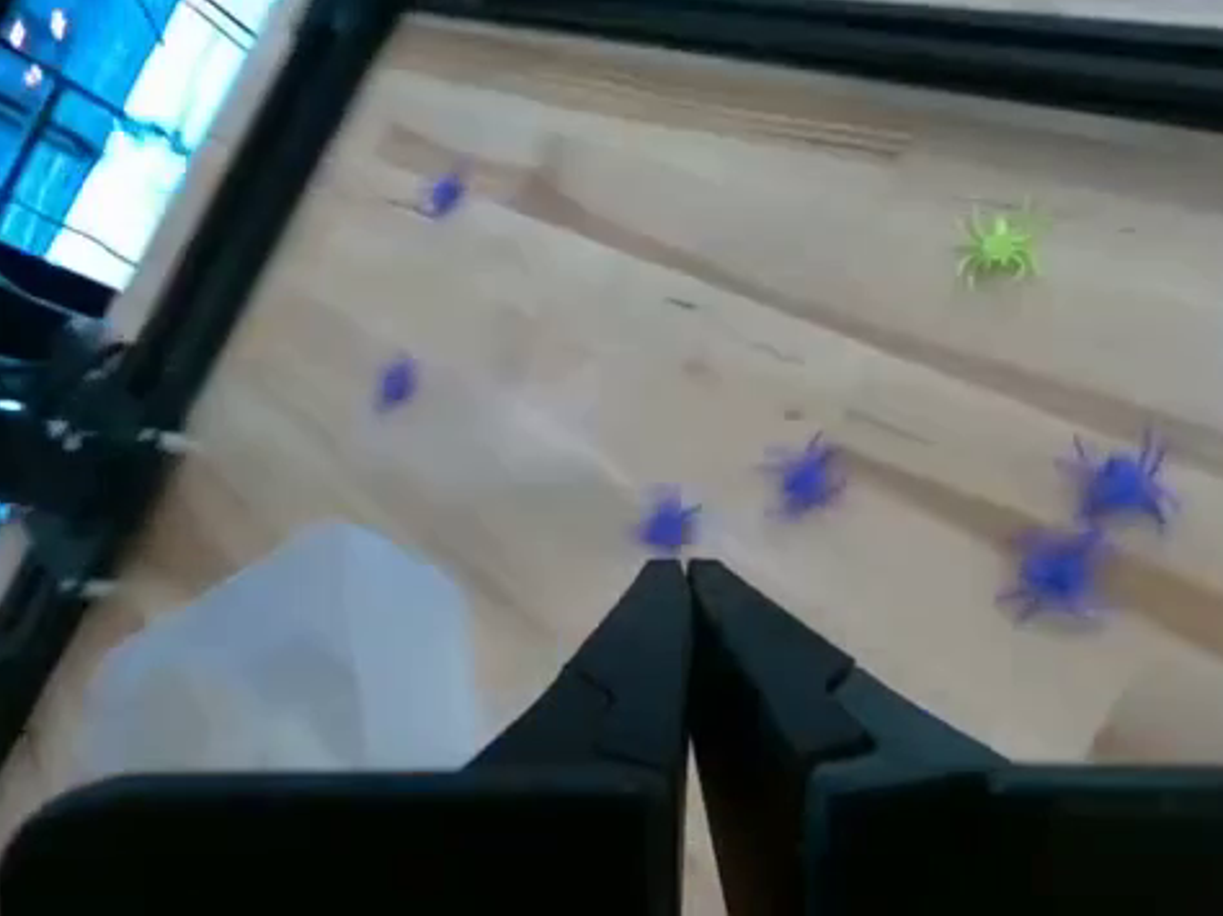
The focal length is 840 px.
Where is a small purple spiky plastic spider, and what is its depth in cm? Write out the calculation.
Position in the image: (1059, 558)
Edge pixels: (1049, 531), (1052, 609)
Apparent size = sqrt((1052 - 1049)^2 + (609 - 531)^2) = 78 px
Physical size ≈ 2.2 cm
Distance = focal length * physical size / apparent size = 840 * 2.2 / 78 = 23.7 cm
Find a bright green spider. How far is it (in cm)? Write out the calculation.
Position in the image: (997, 254)
Edge pixels: (961, 247), (1035, 247)
Apparent size = 1035 - 961 = 74 px
Physical size ≈ 2.3 cm
Distance = focal length * physical size / apparent size = 840 * 2.3 / 74 = 26.1 cm
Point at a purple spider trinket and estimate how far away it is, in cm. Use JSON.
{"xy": [396, 390], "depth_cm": 42.9}
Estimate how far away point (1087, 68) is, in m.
0.27
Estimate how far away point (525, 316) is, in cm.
39.3
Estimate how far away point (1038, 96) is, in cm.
28.2
